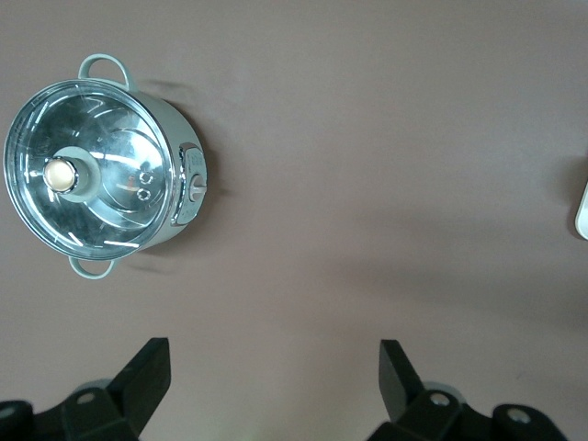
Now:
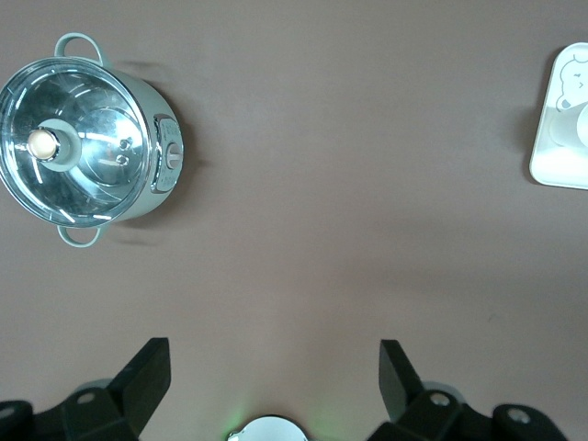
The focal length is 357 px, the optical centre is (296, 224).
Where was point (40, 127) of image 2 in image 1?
[58, 156]
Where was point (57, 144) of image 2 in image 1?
[75, 175]
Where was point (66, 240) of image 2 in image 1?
[77, 270]
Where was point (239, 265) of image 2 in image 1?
[256, 301]
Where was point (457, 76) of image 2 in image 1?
[504, 120]
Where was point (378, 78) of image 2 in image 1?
[419, 116]
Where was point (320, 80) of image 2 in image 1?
[356, 113]
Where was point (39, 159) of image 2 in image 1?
[55, 190]
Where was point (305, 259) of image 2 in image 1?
[326, 299]
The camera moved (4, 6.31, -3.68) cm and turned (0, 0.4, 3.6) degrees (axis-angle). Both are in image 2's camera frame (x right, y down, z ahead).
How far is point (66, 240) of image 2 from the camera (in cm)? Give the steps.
Same point in image 1: (77, 270)
Lens distortion: small
Without the rotation = (77, 270) rotated by (0, -0.4, -3.6) degrees = (77, 284)
Disparity in y = 284 - 240 = 44 px
Pixels from centre = 284 - 224 = 60 px
Depth = (focal length * move down - pixels from centre * move ahead) / disparity = (357 * 6.31 - 60 * (-3.68)) / 44 = (2252.67 - (-220.8)) / 44 = 2473.47 / 44 = 56.2 cm
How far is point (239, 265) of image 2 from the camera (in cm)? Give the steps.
Same point in image 1: (256, 301)
Lens distortion: small
Without the rotation = (256, 301) rotated by (0, -0.4, -3.6) degrees = (258, 303)
Disparity in y = 303 - 265 = 38 px
Pixels from centre = 303 - 224 = 79 px
Depth = (focal length * move down - pixels from centre * move ahead) / disparity = (357 * 6.31 - 79 * (-3.68)) / 38 = (2252.67 - (-290.72)) / 38 = 2543.39 / 38 = 66.9 cm
